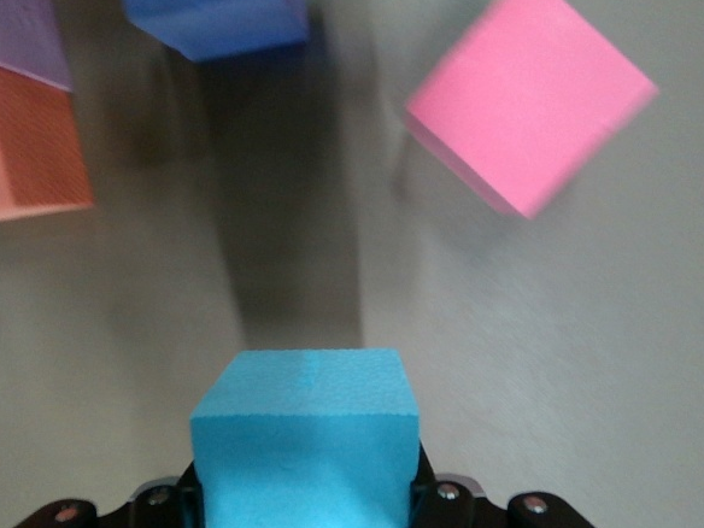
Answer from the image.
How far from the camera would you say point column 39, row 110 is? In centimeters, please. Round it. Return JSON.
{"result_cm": 21}

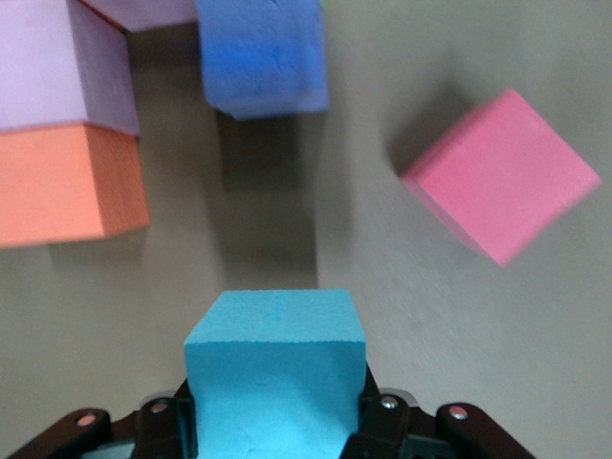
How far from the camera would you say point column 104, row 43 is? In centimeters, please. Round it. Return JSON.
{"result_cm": 21}

